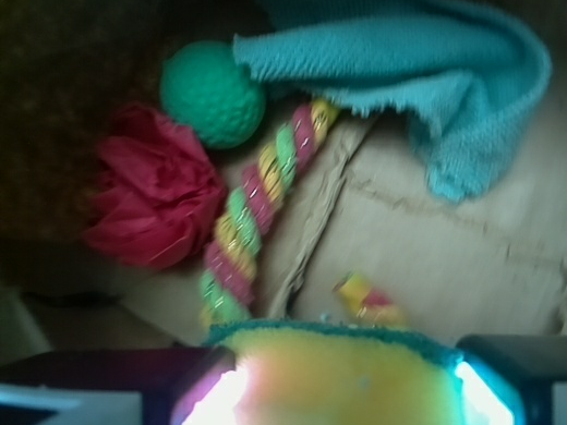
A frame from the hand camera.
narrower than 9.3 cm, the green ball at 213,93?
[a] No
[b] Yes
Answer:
b
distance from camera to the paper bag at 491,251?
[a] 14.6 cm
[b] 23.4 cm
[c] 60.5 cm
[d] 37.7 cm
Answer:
a
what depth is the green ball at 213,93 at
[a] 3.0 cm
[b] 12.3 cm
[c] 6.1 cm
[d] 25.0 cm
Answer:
b
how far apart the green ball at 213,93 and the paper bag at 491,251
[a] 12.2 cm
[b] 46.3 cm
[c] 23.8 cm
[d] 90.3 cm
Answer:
a
